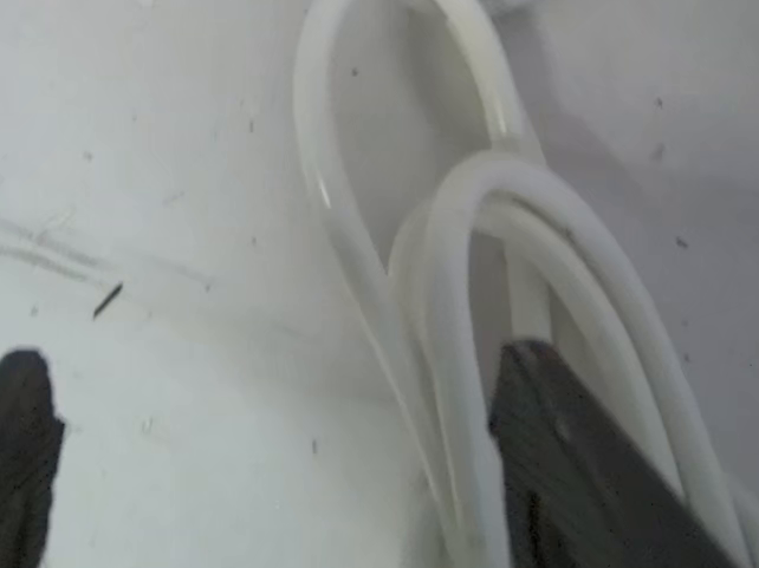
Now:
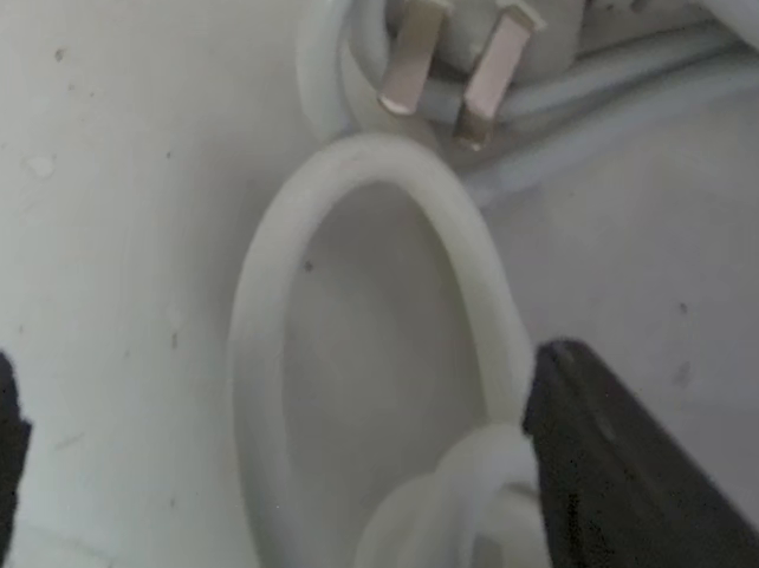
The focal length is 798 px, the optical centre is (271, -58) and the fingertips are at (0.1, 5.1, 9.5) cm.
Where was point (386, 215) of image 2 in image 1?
[414, 31]
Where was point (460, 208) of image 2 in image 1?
out of view
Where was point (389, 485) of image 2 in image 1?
[412, 206]
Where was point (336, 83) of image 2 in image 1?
out of view
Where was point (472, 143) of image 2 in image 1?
out of view
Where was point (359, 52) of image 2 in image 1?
out of view
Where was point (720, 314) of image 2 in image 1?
[692, 107]
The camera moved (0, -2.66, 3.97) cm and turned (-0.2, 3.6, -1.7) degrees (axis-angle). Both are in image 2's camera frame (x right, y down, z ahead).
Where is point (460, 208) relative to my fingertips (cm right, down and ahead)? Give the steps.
In image 1: out of view, so can't triangulate
Depth ≈ 12.3 cm
Right of the camera ≈ 2.9 cm
Down from the camera ≈ 3.8 cm
From the fingertips = (right, down, depth) − fingertips = (2.9, 3.8, 12.3) − (0.1, 5.1, 9.5) = (2.8, -1.3, 2.8) cm
Between the fingers? no
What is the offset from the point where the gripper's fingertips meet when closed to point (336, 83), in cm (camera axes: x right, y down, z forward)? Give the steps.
In image 1: out of view, so can't triangulate
Depth ≈ 12.1 cm
Right of the camera = (x − centre x) × depth / focal length = (336 − 271) × 12.1 / 798 = 1.0 cm
Down from the camera = (y − centre y) × depth / focal length = (83 − (-58)) × 12.1 / 798 = 2.1 cm
From the fingertips = (right, down, depth) − fingertips = (1.0, 2.1, 12.1) − (0.1, 5.1, 9.5) = (0.9, -3.0, 2.6) cm
Between the fingers? no
